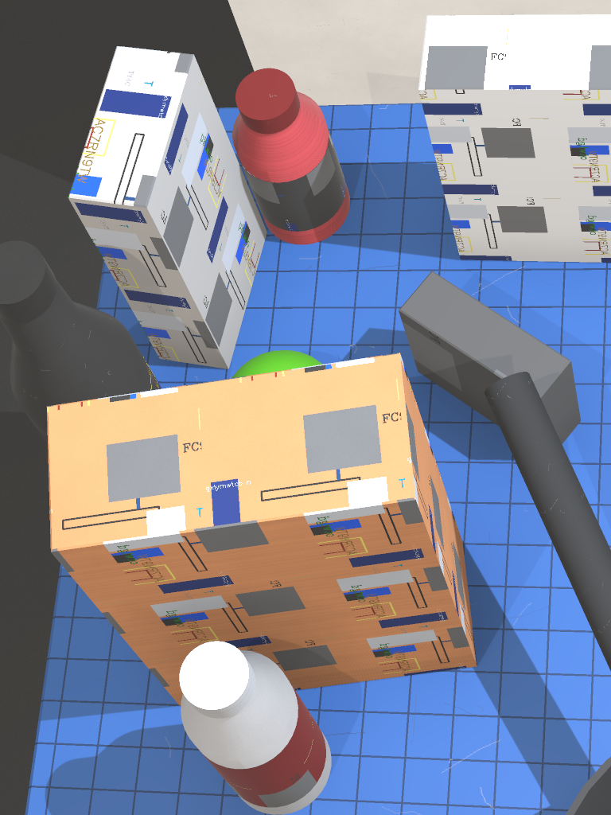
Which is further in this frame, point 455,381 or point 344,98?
point 344,98

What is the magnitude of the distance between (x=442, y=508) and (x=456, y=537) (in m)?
0.059

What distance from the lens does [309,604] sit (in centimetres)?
92.3

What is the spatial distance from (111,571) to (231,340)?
0.862ft

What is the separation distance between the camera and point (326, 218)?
3.663ft

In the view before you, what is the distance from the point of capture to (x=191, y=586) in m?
0.892

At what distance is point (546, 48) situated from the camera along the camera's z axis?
959 mm

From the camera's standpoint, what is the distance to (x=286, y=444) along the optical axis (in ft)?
2.767

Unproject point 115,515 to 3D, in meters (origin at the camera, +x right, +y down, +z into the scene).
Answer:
(-0.076, 0.043, 0.844)

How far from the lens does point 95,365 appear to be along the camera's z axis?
94.1cm

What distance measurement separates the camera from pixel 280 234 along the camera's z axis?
1.131 m

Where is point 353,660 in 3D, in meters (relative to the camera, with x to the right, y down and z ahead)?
(0.023, 0.119, 0.998)

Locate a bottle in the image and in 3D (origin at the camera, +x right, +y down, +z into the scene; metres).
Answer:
(253, 727), at (-0.022, 0.137, 0.907)

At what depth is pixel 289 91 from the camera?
3.417ft

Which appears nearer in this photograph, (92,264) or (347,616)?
(347,616)

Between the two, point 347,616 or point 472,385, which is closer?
point 347,616

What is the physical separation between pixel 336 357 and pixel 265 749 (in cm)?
25.6

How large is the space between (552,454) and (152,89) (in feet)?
0.822
